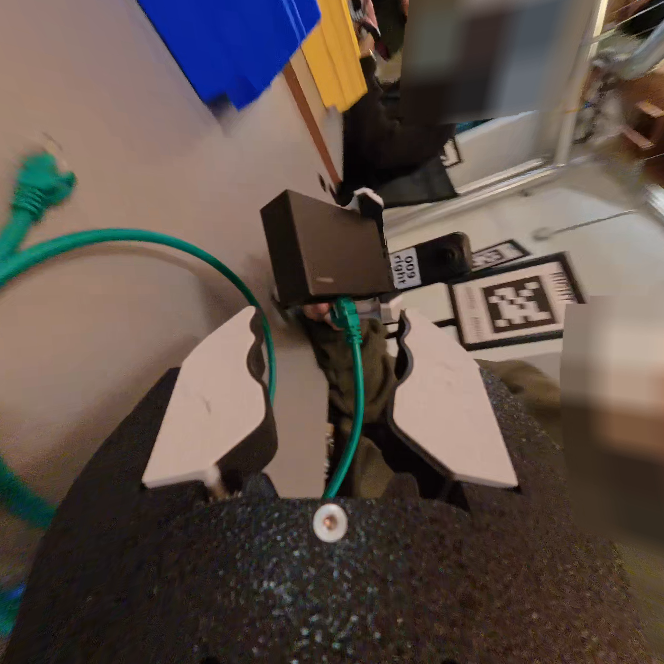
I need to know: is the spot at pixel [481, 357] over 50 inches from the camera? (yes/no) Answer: yes
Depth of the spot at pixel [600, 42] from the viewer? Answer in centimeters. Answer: about 248.0 centimeters
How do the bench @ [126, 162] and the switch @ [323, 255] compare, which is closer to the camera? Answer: the switch
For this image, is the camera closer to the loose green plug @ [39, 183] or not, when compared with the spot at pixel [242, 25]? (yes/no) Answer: yes
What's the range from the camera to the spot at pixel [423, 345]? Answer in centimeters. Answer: about 9.9 centimeters
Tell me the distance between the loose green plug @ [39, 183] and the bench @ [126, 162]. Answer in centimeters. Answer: about 6.6 centimeters
